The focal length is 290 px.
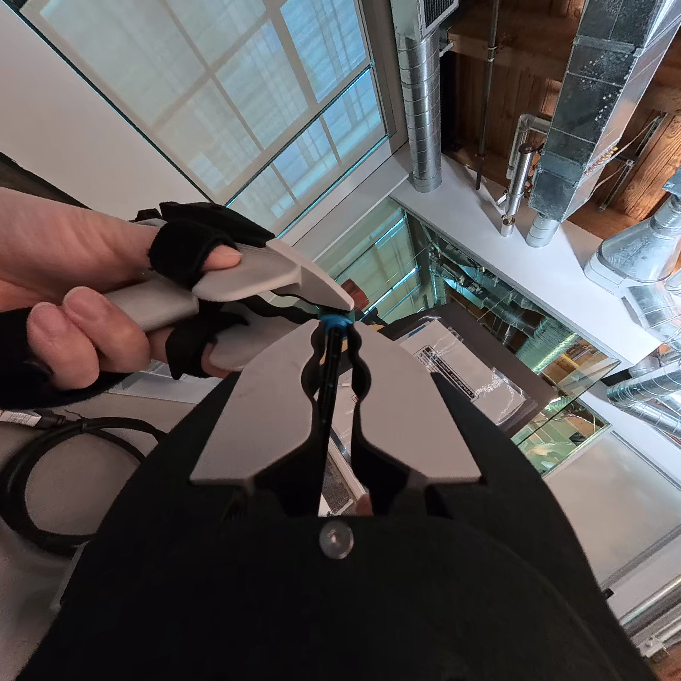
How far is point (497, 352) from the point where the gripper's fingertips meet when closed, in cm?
53.8

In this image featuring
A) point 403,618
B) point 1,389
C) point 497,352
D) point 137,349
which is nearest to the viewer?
point 403,618

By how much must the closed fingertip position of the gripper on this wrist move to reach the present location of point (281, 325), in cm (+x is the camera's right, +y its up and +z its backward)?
(-3.3, 0.2, -2.1)

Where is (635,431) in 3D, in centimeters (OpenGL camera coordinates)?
(312.9, -96.8, -302.7)

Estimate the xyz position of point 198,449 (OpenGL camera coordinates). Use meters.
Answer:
(-0.035, -0.027, -0.070)

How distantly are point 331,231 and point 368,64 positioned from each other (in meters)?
1.569

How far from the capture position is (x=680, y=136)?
1898mm

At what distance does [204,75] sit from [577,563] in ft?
10.236

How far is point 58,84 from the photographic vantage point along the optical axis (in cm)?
175.4

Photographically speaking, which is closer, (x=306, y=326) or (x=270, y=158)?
(x=306, y=326)

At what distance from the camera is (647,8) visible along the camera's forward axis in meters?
1.153

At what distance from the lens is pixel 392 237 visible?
4814mm

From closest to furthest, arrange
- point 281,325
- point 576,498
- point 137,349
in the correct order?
point 137,349 → point 281,325 → point 576,498

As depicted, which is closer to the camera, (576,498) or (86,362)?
(86,362)

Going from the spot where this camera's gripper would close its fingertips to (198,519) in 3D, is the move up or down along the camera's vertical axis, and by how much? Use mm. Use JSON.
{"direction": "down", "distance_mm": 43}

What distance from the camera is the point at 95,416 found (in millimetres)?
327

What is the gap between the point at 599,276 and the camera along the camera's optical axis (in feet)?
7.709

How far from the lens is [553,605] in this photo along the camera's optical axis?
0.140 feet

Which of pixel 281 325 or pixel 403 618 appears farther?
pixel 281 325

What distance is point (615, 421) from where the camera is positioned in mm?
3111

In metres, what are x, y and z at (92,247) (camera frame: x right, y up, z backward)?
(-0.108, 0.041, -0.124)

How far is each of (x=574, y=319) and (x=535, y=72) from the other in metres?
1.864

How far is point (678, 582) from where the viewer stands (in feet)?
9.565

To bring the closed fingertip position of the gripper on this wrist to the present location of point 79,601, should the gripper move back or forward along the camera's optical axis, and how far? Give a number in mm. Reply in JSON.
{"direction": "back", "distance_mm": 99}

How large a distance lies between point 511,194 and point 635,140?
0.803 m

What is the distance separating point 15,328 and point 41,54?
2769mm

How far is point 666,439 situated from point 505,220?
2.796 meters
